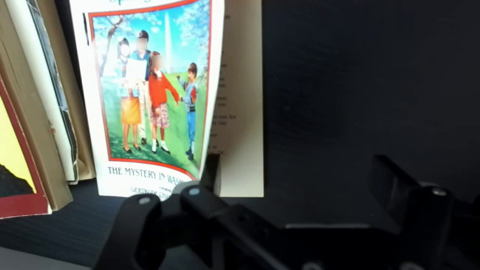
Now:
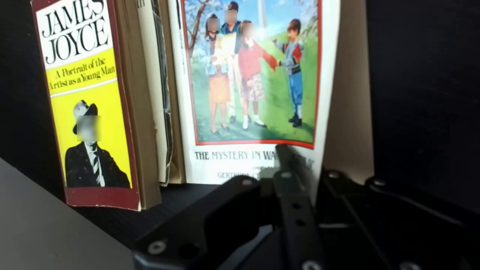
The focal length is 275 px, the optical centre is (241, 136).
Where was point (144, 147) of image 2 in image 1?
[43, 149]
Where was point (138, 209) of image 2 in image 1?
[48, 212]
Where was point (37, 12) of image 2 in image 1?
out of view
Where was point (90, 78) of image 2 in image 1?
out of view
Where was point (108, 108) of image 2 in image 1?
out of view
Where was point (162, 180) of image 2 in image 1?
[71, 178]
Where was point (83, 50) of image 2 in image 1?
out of view
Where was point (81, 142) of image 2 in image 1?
out of view
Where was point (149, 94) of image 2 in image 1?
[38, 92]
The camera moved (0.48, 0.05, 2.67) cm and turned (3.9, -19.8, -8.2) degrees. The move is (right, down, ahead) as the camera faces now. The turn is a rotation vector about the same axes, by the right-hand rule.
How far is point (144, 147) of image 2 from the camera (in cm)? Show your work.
Same point in image 1: (43, 149)
Lens distortion: small
Without the rotation = (43, 149) rotated by (-3.9, 19.8, 8.2) degrees = (161, 147)
Disparity in x = 161 − 144 = 17 px
Pixels from centre = 161 − 241 = -80 px
Depth = (focal length × move right − pixels from centre × move ahead) ÷ disparity = (275 × 0.48 − (-80) × 2.67) ÷ 17 = (132 − (-213.6)) ÷ 17 = 345.6 ÷ 17 = 20.3 cm
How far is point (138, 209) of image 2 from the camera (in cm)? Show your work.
Same point in image 1: (48, 212)
Lens distortion: small
Without the rotation = (48, 212) rotated by (-3.9, 19.8, 8.2) degrees = (156, 201)
Disparity in x = 156 − 138 = 18 px
Pixels from centre = 156 − 241 = -85 px
Depth = (focal length × move right − pixels from centre × move ahead) ÷ disparity = (275 × 0.48 − (-85) × 2.67) ÷ 18 = (132 − (-226.95)) ÷ 18 = 358.95 ÷ 18 = 19.9 cm
